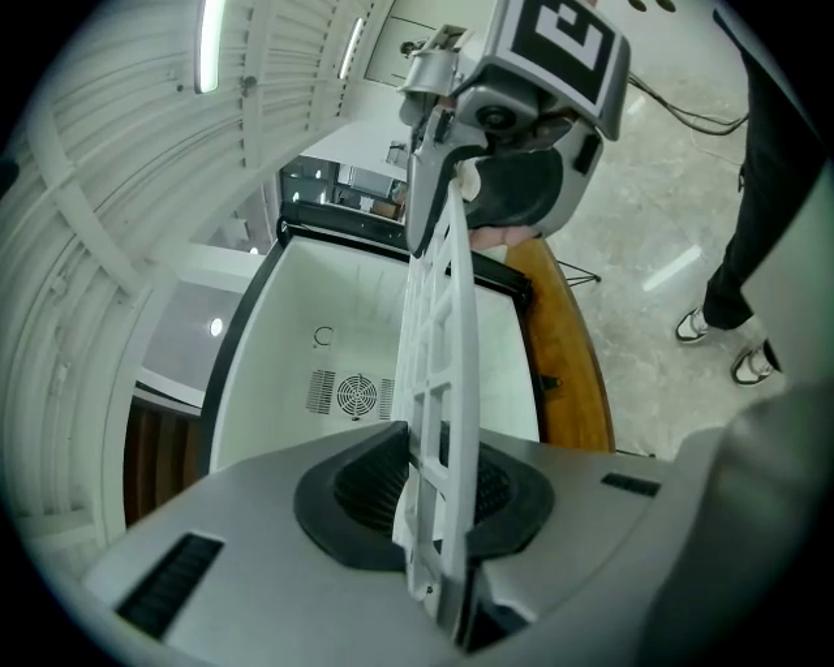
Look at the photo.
### Would a ruler show the round vent located at column 355, row 395 as wider than 7.6 in? (yes/no)
No

### Need depth of the round vent located at column 355, row 395 from the camera. Roughly is fine.
16 in

